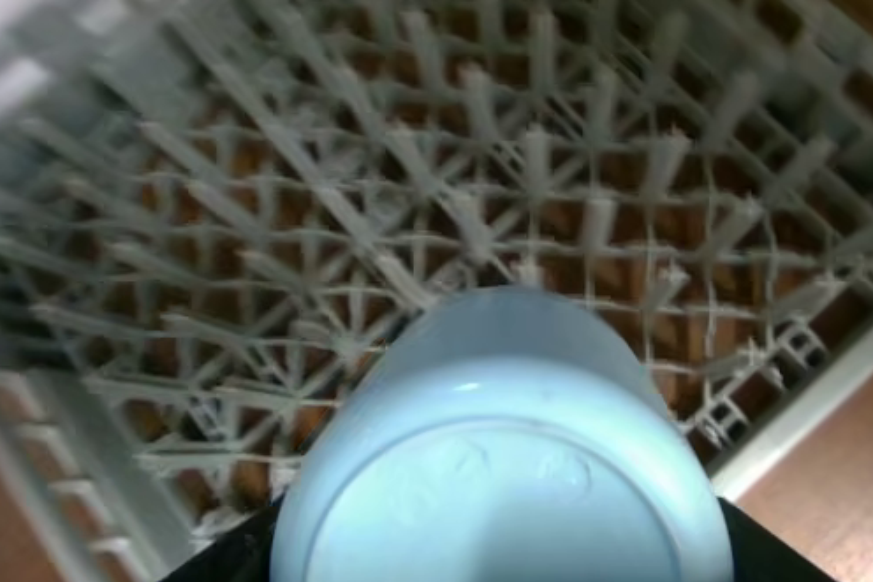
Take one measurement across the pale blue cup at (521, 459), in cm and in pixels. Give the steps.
Real span ≈ 5.1 cm
Endpoints: (305, 459), (696, 459)
Span in pixels = 696 - 305 = 391 px
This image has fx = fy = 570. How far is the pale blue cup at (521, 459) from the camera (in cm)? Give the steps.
Depth = focal length · real span / span in pixels = 570 · 5.1 / 391 = 7.4 cm
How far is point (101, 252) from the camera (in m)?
0.391
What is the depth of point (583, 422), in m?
0.068
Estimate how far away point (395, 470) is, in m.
0.071
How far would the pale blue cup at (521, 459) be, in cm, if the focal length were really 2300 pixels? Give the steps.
Depth = focal length · real span / span in pixels = 2300 · 5.1 / 391 = 30.0 cm
